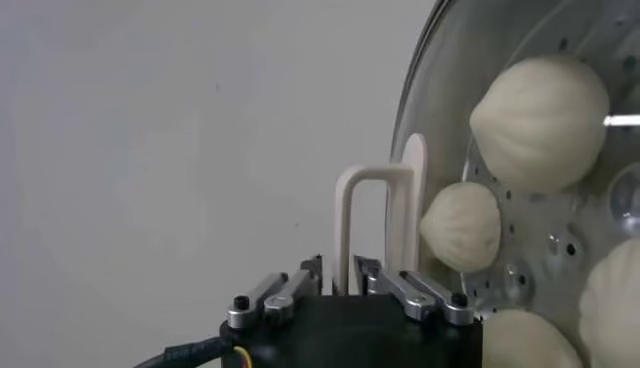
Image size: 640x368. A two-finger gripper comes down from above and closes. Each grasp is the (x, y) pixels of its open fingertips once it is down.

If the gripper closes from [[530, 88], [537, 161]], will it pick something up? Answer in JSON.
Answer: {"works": false, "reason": "too_narrow"}

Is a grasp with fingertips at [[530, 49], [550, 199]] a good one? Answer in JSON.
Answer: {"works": true}

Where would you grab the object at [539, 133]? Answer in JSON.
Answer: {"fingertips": [[526, 52], [541, 201]]}

